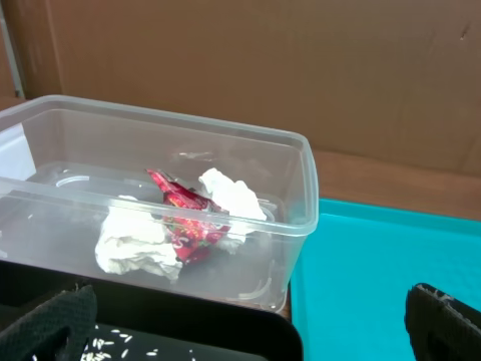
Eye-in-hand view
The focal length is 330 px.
Measured left/right from the fingertips, the red shiny wrapper at pixel (194, 235) sits 4.2 cm left.
The remaining forward travel before the fingers are even with the red shiny wrapper at pixel (194, 235) is 12.9 cm.
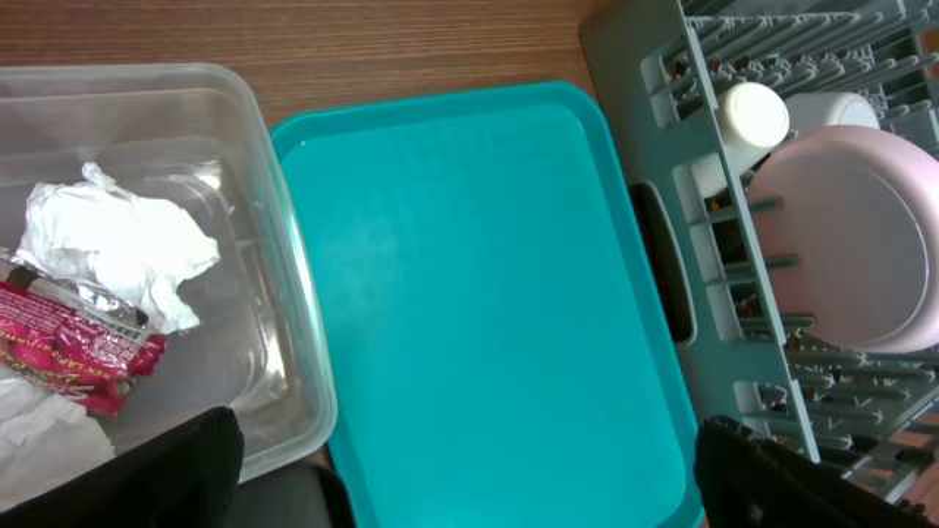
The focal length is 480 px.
Measured left/right from the fingertips, the red wrapper at pixel (69, 349) sits 19.4 cm left.
The remaining forward travel before the fingers are even with the red wrapper at pixel (69, 349) is 11.6 cm.
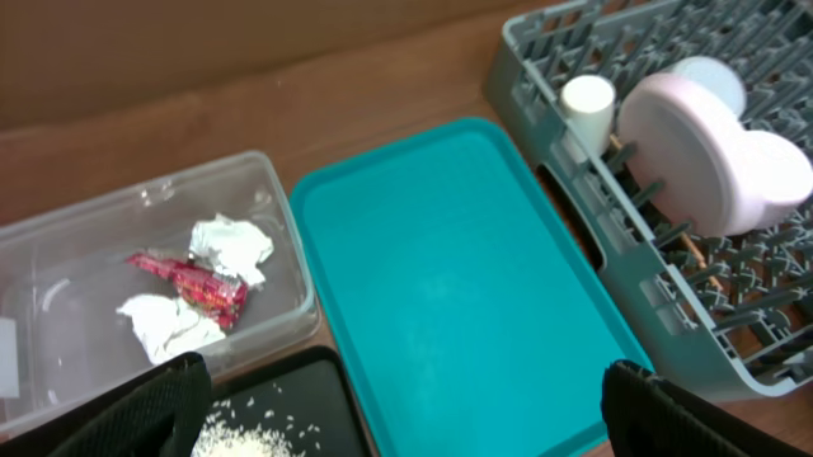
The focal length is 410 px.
Measured left/right from the fingertips, the red shiny wrapper at pixel (216, 292) sits 20.1 cm left.
The remaining forward travel before the fingers are even with the red shiny wrapper at pixel (216, 292) is 28.7 cm.
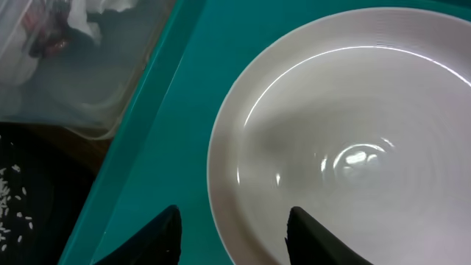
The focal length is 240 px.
Measured left/right from the fingertips, the plate at pixel (341, 142) sits 6.7 cm right.
The remaining forward travel before the fingers are even with the plate at pixel (341, 142) is 6.1 cm.
